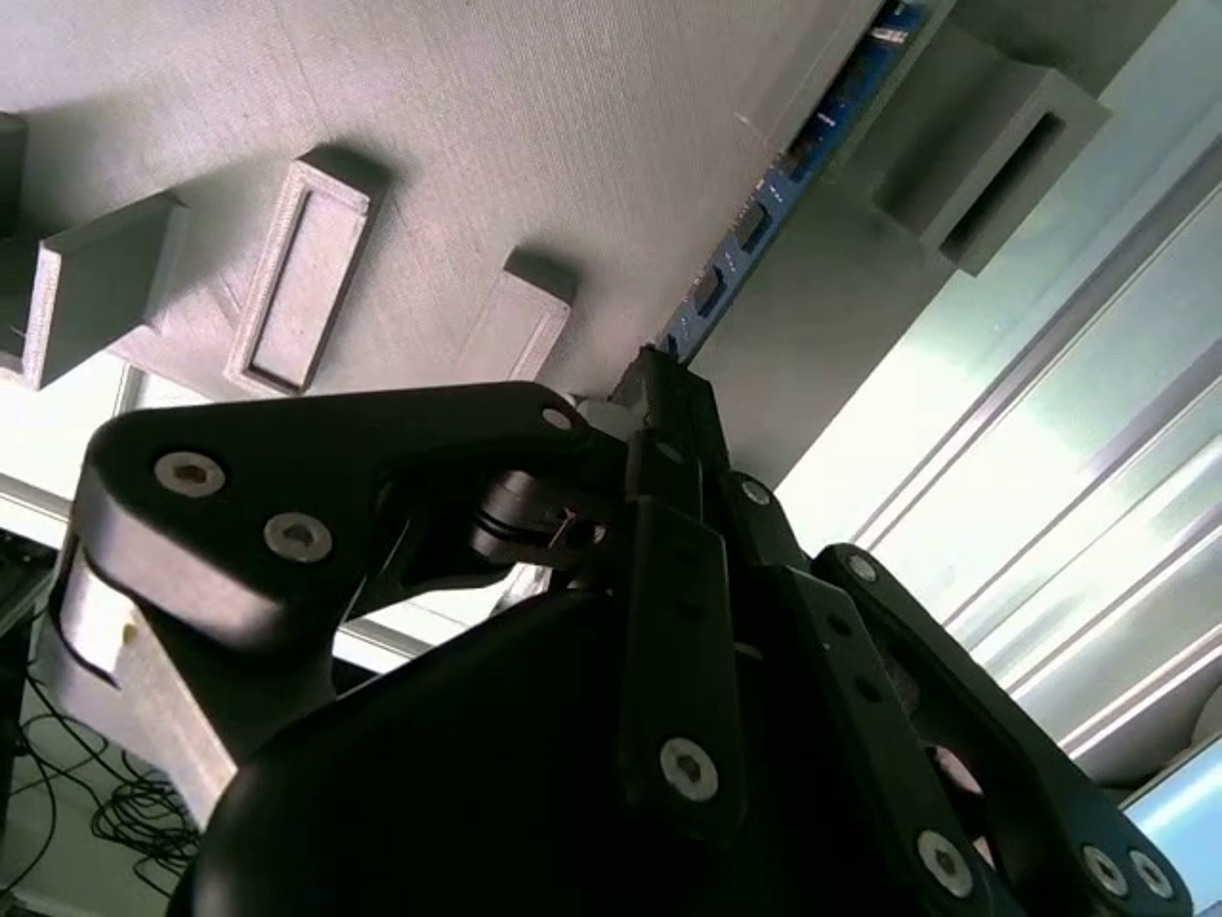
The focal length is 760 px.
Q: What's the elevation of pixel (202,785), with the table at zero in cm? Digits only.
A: 13.2
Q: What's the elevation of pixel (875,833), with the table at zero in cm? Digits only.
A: 13.3
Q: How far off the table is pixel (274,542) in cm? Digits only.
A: 11.5
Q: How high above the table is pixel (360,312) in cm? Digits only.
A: 0.0
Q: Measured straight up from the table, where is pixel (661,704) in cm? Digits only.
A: 12.5
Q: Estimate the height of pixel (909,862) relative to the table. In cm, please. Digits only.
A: 13.6
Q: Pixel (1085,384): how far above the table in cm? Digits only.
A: 0.0
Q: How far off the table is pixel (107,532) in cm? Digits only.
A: 11.6
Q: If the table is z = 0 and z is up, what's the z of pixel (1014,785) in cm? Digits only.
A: 11.8
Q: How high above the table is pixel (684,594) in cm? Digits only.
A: 10.6
